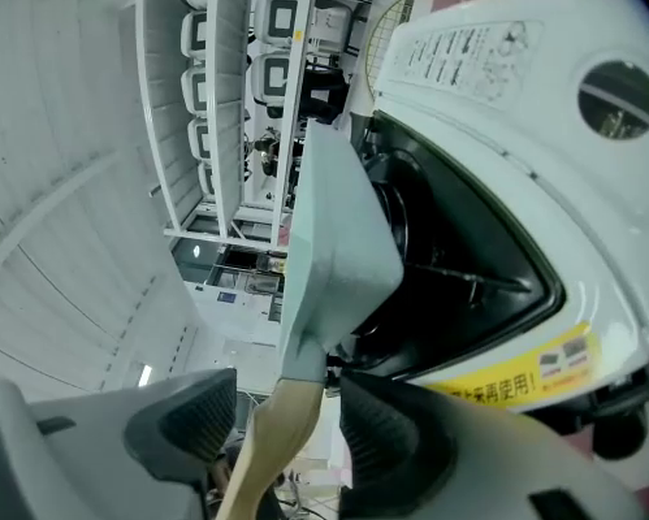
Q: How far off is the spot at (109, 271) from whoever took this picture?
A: 1399 mm.
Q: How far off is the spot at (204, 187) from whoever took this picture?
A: 1385 mm.
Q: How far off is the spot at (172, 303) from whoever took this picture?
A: 2808 mm.
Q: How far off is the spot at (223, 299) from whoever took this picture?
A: 4267 mm.
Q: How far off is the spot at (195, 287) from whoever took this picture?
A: 4272 mm.
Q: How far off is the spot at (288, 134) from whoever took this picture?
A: 972 mm.
